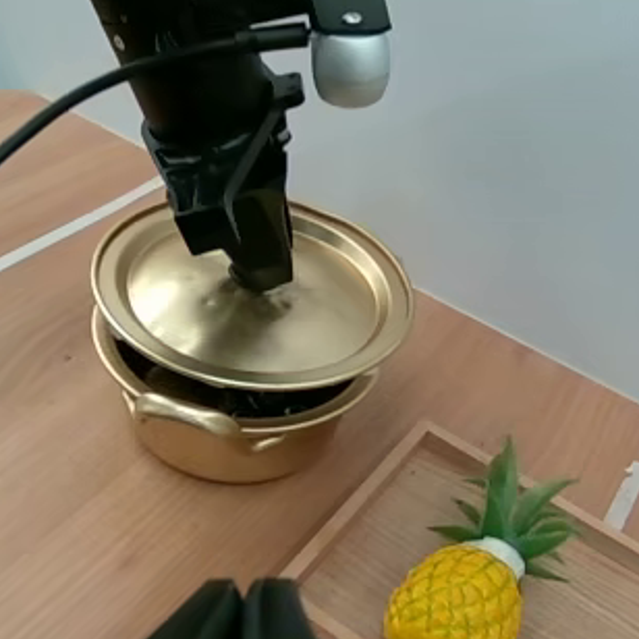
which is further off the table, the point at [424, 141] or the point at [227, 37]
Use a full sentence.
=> The one that's higher is the point at [227, 37].
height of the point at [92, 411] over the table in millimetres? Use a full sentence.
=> Measured up from the table, the point at [92, 411] is at 0 mm.
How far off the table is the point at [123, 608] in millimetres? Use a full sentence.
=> The point at [123, 608] is 0 mm above the table.
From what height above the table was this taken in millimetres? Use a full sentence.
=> The camera is 365 mm above the table.
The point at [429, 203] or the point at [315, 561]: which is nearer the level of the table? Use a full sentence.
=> Of the point at [429, 203] and the point at [315, 561], the point at [315, 561] is lower.
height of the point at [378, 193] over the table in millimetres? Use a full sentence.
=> Relative to the table, the height of the point at [378, 193] is 62 mm.
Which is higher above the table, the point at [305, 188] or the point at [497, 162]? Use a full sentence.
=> Of the point at [305, 188] and the point at [497, 162], the point at [497, 162] is higher.
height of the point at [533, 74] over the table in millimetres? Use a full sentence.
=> Relative to the table, the height of the point at [533, 74] is 187 mm.
